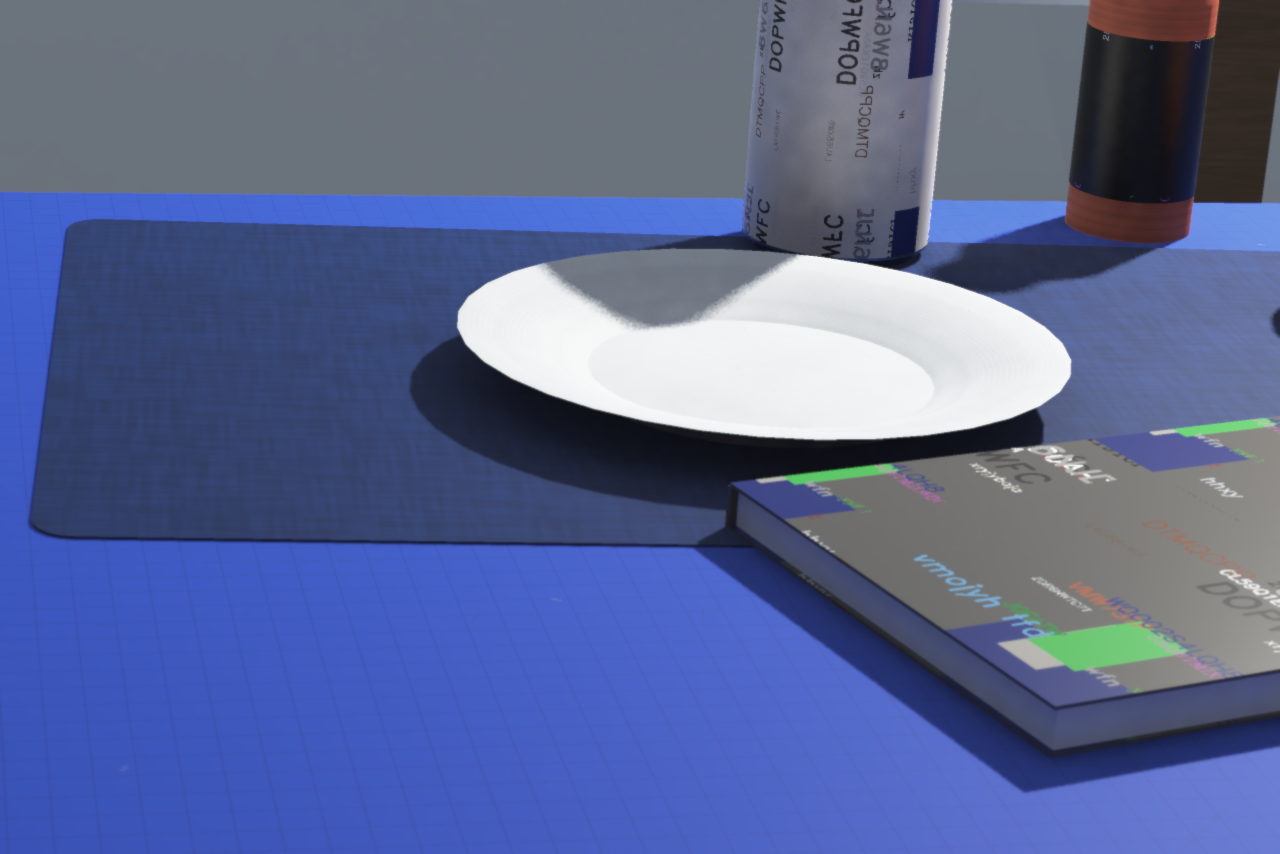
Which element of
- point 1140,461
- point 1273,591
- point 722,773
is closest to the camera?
point 722,773

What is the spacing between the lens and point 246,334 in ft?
3.24

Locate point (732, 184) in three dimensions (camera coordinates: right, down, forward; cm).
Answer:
(12.9, -33.7, 442.6)

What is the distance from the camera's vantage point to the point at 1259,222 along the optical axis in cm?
120.1

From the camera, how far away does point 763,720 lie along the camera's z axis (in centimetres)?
74.2

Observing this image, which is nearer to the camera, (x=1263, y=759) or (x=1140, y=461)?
(x=1263, y=759)

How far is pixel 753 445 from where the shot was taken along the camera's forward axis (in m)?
0.92

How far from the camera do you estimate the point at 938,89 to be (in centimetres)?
109.5

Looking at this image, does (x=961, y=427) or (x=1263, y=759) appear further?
(x=961, y=427)

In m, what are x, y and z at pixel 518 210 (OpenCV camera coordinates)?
(-0.044, -0.078, 1.147)

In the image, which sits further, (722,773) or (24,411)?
(24,411)

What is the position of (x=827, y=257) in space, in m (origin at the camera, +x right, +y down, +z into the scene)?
(0.065, -0.058, 1.095)

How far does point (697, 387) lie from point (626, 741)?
0.802 feet

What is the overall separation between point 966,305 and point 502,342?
0.16 meters

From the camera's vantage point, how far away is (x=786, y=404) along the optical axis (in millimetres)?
945

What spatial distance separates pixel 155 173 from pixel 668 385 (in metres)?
3.40

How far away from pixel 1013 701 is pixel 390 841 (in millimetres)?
160

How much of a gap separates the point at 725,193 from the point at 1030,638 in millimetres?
3633

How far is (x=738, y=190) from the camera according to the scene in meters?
4.40

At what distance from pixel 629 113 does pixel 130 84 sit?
745 mm

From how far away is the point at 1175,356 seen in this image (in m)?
1.03

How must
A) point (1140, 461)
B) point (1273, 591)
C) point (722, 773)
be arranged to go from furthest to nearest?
point (1140, 461)
point (1273, 591)
point (722, 773)

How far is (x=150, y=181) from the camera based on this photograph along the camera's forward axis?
166.87 inches
